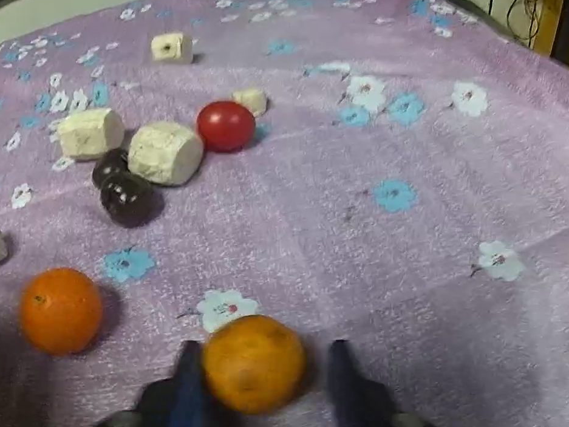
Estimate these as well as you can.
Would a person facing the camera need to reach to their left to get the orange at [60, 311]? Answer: No
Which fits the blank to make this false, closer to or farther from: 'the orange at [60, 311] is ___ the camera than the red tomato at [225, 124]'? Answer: Farther from
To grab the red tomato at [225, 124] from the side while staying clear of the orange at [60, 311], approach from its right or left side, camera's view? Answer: Right
